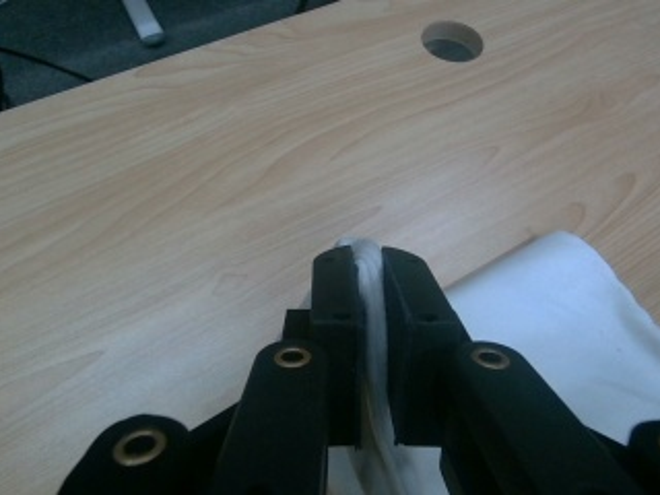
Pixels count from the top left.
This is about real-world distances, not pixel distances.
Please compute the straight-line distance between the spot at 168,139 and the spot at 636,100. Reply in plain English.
The spot at 168,139 and the spot at 636,100 sit about 13.5 in from each other.

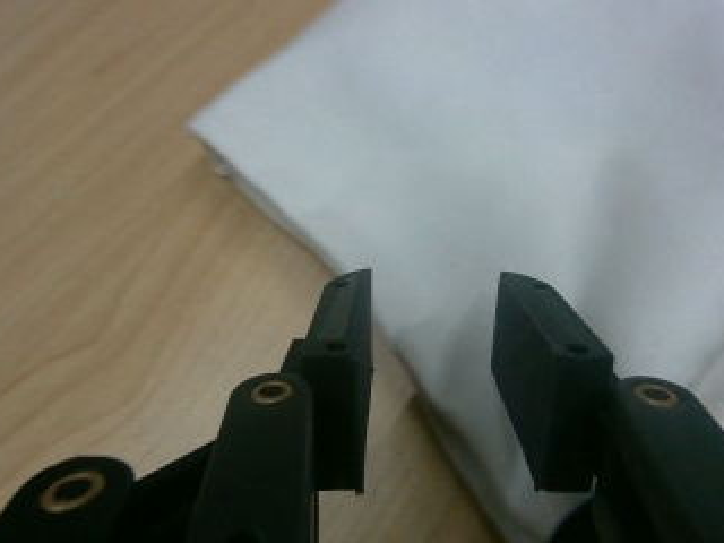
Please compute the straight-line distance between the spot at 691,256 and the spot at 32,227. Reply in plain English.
The spot at 691,256 and the spot at 32,227 sit about 8.3 in from each other.

